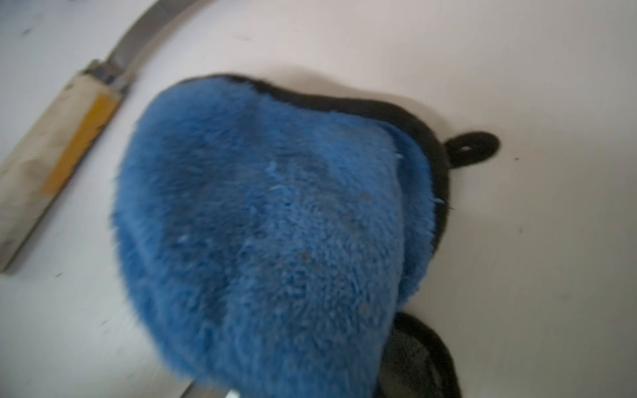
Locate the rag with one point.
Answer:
(269, 224)

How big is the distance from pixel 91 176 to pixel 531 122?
26.4cm

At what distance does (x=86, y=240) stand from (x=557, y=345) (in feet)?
0.850

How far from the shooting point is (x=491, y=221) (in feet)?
0.378

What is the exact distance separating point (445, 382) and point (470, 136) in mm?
107

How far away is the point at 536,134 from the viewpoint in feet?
0.393

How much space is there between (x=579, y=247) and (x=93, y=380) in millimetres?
262

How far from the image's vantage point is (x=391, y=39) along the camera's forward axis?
13.5 centimetres

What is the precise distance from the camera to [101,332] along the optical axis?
125 millimetres

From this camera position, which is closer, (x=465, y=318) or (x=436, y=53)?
(x=465, y=318)

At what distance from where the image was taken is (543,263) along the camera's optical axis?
0.111 m

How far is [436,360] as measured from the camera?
109 millimetres

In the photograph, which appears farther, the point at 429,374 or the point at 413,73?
the point at 413,73

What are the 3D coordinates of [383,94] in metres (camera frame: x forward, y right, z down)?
(0.129, 0.034, -0.054)

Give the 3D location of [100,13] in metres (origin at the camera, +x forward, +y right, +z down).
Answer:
(0.160, -0.160, -0.121)

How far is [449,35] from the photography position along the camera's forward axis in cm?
13.3

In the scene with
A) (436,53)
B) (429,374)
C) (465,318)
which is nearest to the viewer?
(429,374)

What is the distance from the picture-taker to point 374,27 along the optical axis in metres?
0.137
